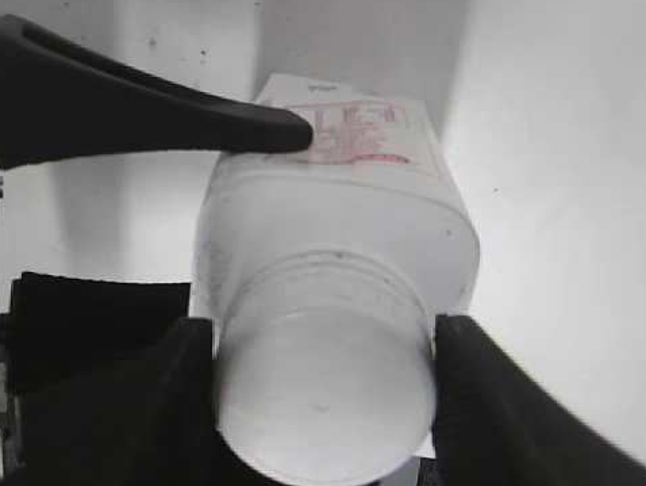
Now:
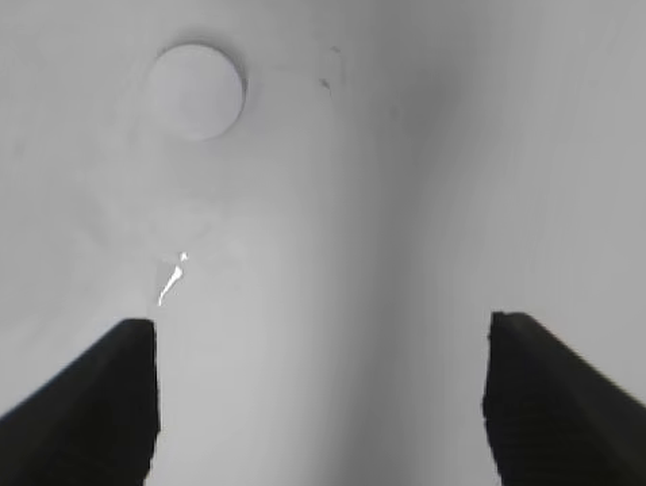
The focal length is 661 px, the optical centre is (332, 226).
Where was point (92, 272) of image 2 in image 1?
[636, 120]
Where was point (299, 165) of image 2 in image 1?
out of view
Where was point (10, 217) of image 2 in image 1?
[539, 45]
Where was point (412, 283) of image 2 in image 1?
out of view
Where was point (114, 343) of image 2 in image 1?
on the gripper
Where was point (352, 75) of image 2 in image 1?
out of view
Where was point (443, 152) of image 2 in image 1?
out of view
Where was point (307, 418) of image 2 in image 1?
out of view
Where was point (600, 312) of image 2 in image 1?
out of view
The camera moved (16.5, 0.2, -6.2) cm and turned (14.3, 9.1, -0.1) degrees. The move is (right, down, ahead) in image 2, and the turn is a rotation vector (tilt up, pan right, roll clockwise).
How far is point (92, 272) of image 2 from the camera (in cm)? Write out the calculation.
Same point in image 1: (636, 120)
Lens distortion: small
Without the rotation = (636, 120) rotated by (-14.3, -9.1, 0.1) degrees = (514, 288)
Disparity in x = 514 - 92 = 422 px
Pixels from centre = 514 - 332 = 182 px
Depth = (focal length × move right - pixels from centre × move ahead) / disparity = (661 × 16.5 - 182 × (-6.2)) / 422 = (10906.5 - (-1128.4)) / 422 = 12034.9 / 422 = 28.5 cm
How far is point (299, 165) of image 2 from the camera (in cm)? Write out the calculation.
Same point in image 1: out of view, so can't triangulate
Depth by eye ≈ 28.6 cm
